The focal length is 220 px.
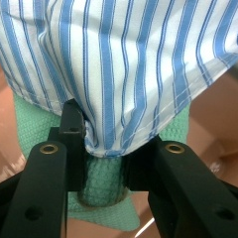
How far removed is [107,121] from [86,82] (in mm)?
17

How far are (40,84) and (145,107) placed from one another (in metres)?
0.050

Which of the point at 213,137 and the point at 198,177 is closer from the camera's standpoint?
the point at 198,177

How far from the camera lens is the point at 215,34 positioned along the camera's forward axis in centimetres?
8.9

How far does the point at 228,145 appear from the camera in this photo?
0.220m

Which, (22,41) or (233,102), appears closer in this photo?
(22,41)

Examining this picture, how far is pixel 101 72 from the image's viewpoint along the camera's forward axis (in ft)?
0.273

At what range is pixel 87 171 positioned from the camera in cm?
9.1

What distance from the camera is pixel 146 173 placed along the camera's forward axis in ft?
0.298

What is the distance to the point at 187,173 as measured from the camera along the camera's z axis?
2.70 inches

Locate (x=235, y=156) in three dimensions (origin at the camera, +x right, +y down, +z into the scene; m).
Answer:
(0.104, 0.034, 0.213)

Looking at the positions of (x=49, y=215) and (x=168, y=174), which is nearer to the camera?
(x=49, y=215)

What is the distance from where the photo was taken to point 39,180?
5.8 centimetres

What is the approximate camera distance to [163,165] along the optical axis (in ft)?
0.244

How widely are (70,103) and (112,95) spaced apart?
2.3cm

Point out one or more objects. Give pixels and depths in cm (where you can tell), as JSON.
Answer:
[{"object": "striped cloth", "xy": [122, 63]}, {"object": "green cloth", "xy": [102, 187], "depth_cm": 9.1}]

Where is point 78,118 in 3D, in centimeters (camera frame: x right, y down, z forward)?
(-1.7, 0.0, 8.8)

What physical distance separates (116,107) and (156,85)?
0.059 feet
